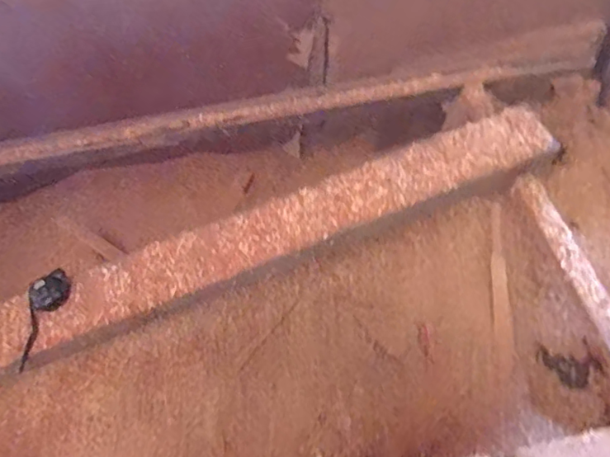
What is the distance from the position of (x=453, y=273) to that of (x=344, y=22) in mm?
689

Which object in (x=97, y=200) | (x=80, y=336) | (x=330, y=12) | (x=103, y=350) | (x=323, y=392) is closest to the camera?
(x=80, y=336)

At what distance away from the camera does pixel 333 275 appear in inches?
50.93

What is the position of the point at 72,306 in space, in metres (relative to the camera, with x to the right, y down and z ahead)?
(-0.408, 0.134, 0.898)

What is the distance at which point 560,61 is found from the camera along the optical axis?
1184 mm

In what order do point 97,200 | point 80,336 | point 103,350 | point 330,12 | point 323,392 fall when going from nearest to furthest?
point 80,336, point 103,350, point 323,392, point 330,12, point 97,200

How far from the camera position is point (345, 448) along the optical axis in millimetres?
1075

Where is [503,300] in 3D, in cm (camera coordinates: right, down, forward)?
(43.3, 15.5, 121.8)

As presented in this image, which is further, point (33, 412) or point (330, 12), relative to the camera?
point (330, 12)

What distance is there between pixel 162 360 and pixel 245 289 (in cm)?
23.1

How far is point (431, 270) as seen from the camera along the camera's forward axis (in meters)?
1.34

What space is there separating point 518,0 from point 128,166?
113.6 cm

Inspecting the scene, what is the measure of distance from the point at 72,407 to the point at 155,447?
0.18m

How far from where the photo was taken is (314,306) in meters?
1.25

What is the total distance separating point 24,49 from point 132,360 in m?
0.70

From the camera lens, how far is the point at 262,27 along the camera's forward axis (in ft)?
4.20

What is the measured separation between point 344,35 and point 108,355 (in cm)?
96.0

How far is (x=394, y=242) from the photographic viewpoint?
1.35 m

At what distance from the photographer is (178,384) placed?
3.408 feet

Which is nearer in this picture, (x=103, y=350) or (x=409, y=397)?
(x=103, y=350)

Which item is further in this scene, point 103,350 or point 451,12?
point 451,12

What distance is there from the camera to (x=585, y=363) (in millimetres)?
1150

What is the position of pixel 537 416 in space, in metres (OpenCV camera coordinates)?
(0.470, 0.380, 1.151)
